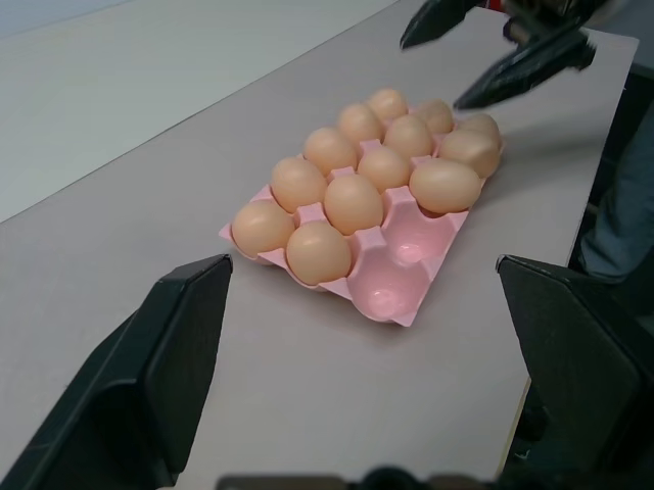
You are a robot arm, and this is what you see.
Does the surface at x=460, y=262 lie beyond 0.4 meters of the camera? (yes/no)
no
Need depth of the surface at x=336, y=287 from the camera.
It's 22.3 centimeters away.
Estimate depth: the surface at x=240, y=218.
Estimated at 24.5 centimeters.
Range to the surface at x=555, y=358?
Its depth is about 7.8 centimeters.
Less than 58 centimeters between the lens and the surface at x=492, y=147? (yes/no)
yes
